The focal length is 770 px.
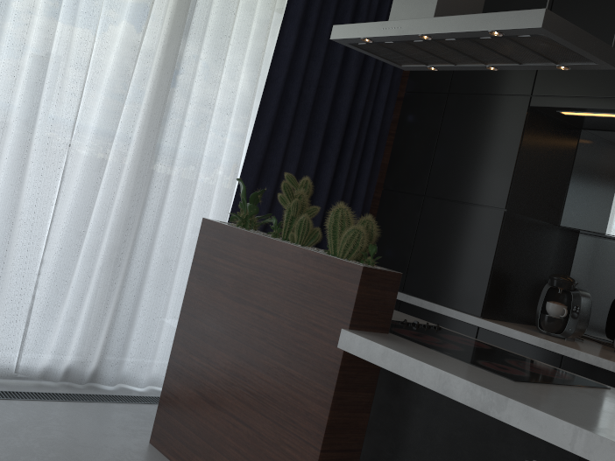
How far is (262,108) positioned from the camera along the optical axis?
4125mm

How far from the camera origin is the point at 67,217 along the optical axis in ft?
12.1

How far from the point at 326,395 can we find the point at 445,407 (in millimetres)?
380

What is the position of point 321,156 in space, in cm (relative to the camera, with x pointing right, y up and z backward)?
(8, 43, -446)

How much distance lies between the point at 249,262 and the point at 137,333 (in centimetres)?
132

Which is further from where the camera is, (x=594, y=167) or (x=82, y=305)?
(x=594, y=167)

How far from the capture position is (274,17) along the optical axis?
4154 mm

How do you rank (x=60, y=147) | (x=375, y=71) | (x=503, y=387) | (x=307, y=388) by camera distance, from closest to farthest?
(x=503, y=387), (x=307, y=388), (x=60, y=147), (x=375, y=71)

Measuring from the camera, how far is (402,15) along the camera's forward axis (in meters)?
2.97

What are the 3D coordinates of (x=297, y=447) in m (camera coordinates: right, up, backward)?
(-0.03, -0.70, -2.54)

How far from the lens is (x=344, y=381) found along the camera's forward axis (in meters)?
2.47

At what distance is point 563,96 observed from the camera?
377cm

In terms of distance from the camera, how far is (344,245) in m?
2.54

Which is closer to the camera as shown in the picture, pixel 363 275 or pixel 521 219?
pixel 363 275

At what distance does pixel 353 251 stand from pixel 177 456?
1.17 meters

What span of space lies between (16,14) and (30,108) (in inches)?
16.6

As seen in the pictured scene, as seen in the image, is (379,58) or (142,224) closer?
(379,58)

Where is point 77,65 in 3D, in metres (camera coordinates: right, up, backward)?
(-1.07, 0.77, -3.56)

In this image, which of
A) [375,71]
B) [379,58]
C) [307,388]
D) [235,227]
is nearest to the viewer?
[307,388]

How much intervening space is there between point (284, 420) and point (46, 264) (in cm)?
161

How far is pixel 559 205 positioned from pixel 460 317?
85 cm

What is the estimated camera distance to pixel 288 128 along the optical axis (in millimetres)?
4215

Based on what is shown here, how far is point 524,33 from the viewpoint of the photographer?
95.8 inches
